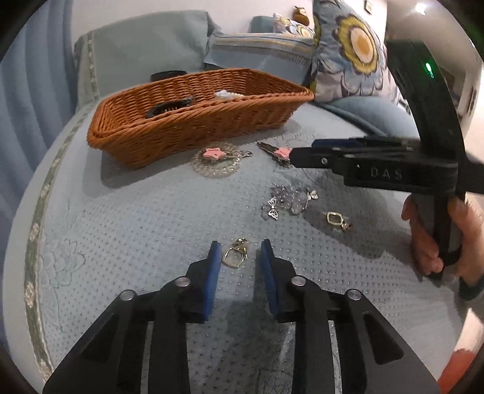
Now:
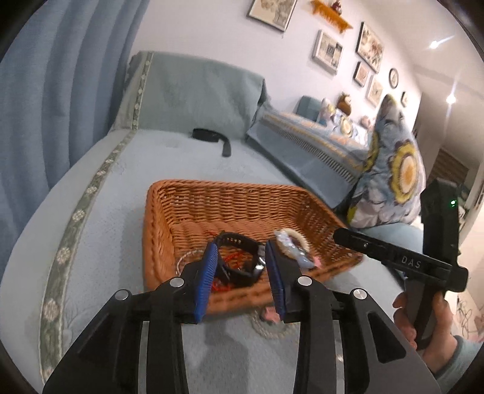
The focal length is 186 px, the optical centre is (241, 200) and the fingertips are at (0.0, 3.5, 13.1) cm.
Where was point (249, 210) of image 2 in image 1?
[194, 95]
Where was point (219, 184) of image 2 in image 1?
[158, 81]
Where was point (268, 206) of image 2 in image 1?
[211, 89]
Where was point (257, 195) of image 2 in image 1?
[197, 80]
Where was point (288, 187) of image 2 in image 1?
[227, 69]
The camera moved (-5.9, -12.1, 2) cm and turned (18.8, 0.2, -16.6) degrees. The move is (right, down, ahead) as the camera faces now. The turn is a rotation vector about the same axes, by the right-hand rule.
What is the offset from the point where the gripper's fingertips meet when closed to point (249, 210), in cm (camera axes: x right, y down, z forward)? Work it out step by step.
In image 1: (194, 95)
Lens distortion: too large to triangulate
Depth by eye ≈ 31.6 cm
Right of the camera = (x − centre x) × depth ÷ focal length = (249 − 241) × 31.6 ÷ 186 = 1.4 cm
Down from the camera = (y − centre y) × depth ÷ focal length = (210 − 200) × 31.6 ÷ 186 = 1.7 cm
Offset = (right, down, depth) − fingertips = (1.4, 1.7, 31.6) − (0.0, 3.5, 13.1) = (1.4, -1.8, 18.5) cm
If I closed now, would that point be between the fingertips? no
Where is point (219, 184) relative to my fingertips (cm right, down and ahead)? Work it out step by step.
In image 1: (158, 81)
Lens distortion: too large to triangulate
Depth by eye ≈ 28.6 cm
Right of the camera = (x − centre x) × depth ÷ focal length = (219 − 241) × 28.6 ÷ 186 = -3.4 cm
Down from the camera = (y − centre y) × depth ÷ focal length = (184 − 200) × 28.6 ÷ 186 = -2.5 cm
Offset = (right, down, depth) − fingertips = (-3.4, -2.5, 28.6) − (0.0, 3.5, 13.1) = (-3.4, -6.0, 15.5) cm
If I closed now, would that point be between the fingertips? no
